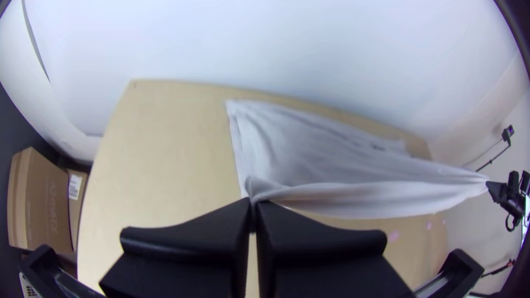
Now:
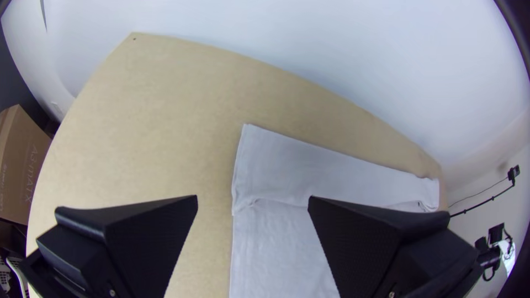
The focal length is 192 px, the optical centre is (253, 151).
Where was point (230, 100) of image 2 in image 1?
[219, 127]
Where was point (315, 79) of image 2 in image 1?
[286, 92]
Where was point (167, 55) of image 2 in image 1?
[165, 98]
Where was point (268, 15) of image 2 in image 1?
[236, 52]
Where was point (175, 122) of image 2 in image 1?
[182, 150]
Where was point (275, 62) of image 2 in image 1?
[250, 86]
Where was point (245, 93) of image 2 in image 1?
[229, 119]
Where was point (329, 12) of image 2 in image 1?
[283, 39]
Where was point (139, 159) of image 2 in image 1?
[162, 180]
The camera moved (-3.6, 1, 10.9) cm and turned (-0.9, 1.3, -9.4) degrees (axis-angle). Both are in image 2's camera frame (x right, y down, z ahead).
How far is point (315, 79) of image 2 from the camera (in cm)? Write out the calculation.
Match in image 1: (286, 92)
Lens distortion: too large to triangulate
Depth ~ 40.3 cm
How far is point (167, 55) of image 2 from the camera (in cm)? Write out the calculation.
Match in image 1: (165, 98)
Lens distortion: too large to triangulate
Depth ~ 29.4 cm
